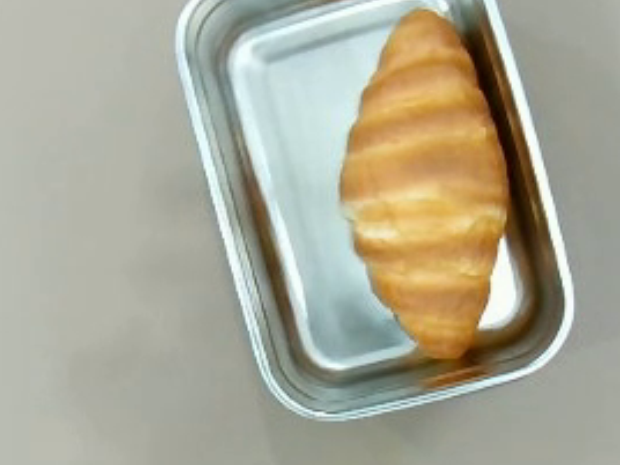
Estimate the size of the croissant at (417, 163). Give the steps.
Real size ~ 12.9 cm
Opposite edges: (384, 50), (471, 342)
Size in pixels = sqrt((471 - 384)**2 + (342 - 50)**2) = 305 px
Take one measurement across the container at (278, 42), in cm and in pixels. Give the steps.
Real size ~ 12.8 cm
Opposite edges: (218, 215), (533, 131)
Size in pixels = sqrt((533 - 218)**2 + (215 - 131)**2) = 326 px
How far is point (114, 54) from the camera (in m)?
0.395
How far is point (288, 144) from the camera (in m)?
0.376
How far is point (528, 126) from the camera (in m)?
0.300
